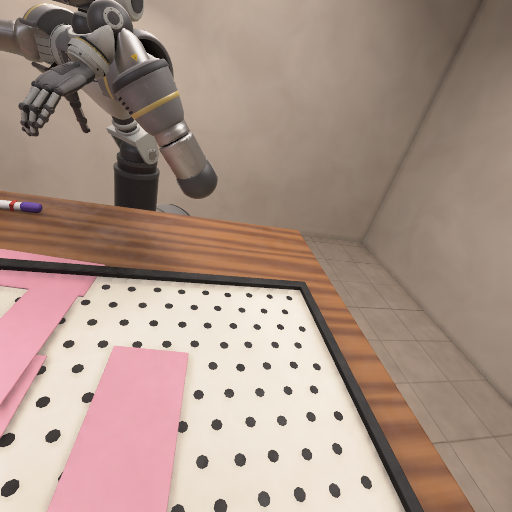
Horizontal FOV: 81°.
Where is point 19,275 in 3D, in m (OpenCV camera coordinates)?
(-0.483, 0.040, 0.607)

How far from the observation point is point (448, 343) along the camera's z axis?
202.0 cm

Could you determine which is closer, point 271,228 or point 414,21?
point 271,228

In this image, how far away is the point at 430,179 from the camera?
7.701 ft

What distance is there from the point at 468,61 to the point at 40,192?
326.2 cm

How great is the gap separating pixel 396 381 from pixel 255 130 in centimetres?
192.2

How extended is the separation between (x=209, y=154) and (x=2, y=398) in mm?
2132

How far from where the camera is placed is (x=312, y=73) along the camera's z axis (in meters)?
2.122

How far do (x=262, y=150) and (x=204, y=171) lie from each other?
1.825 meters

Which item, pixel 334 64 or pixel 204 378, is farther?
pixel 334 64

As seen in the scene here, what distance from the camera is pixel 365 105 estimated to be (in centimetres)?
232.0

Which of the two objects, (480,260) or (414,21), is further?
(414,21)

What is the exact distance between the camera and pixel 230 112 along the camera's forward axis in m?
2.161

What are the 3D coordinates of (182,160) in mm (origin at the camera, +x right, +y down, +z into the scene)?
(-154, -200, 622)

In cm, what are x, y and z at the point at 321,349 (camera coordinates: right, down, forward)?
(14.2, 20.3, 64.5)

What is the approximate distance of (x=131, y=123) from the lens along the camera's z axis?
98.6 centimetres

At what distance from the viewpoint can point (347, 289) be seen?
227.5 cm

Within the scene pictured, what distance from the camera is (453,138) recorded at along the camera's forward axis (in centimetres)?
218.8

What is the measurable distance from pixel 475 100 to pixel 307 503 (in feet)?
8.556

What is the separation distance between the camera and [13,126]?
195.6cm

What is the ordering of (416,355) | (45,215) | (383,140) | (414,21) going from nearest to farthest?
(45,215) < (416,355) < (414,21) < (383,140)

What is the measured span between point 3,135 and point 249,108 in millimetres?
1663

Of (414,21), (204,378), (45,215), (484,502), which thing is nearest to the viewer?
(204,378)
